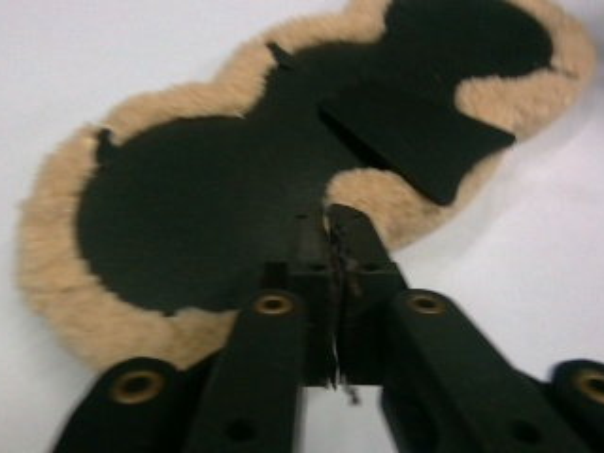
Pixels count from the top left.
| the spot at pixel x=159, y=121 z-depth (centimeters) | 17.0 |
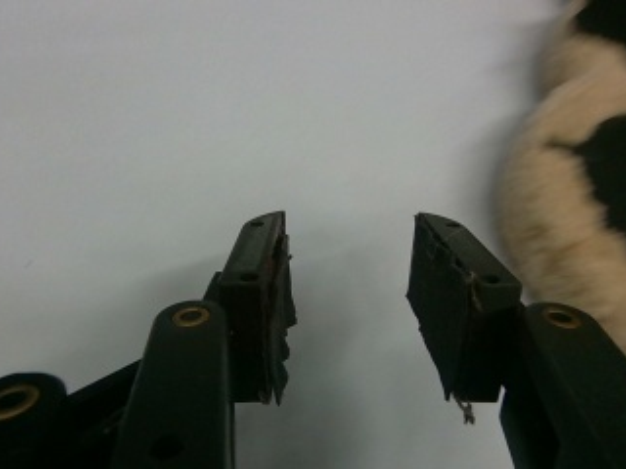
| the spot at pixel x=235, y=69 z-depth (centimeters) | 18.8 |
